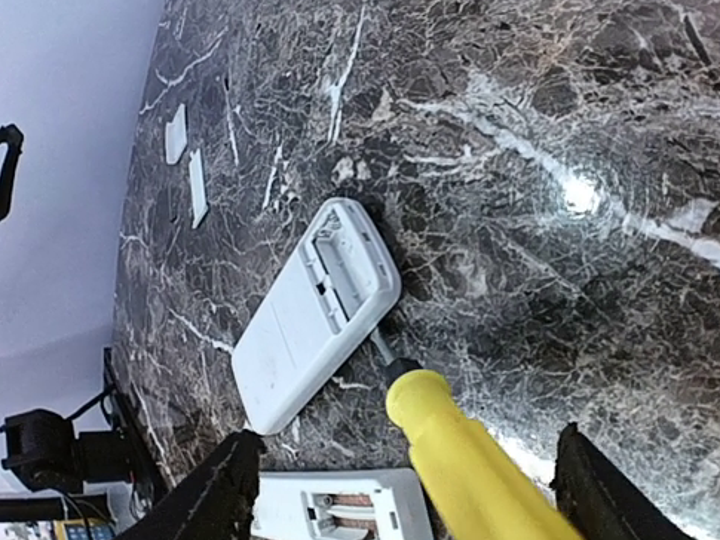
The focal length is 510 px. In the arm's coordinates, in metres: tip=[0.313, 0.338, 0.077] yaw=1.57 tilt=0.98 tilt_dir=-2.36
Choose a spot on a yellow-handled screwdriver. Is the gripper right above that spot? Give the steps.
Yellow-handled screwdriver: at (496, 514)
Going straight down, the gripper lands at: (436, 452)
Gap right in the image ≈ 0.021 m
Gap up in the image ≈ -0.007 m
Image right, in the arm's axes = (cos(yaw), sin(yaw)) = (cos(1.57), sin(1.57)) = (0.001, 1.000)
Image up, in the arm's axes = (-sin(yaw), cos(yaw)) = (-1.000, 0.001)
Move = gap right × image right + gap up × image up = 0.021 × (0.001, 1.000) + (-0.007) × (-1.000, 0.001) = (0.007, 0.021) m
Target = tip + move = (0.313, 0.338) + (0.007, 0.021) = (0.320, 0.359) m
Distance to move = √(0.007² + 0.021²) = 0.022 m
Lined up (within 0.02 m)? 0.022 ≥ 0.02, so no
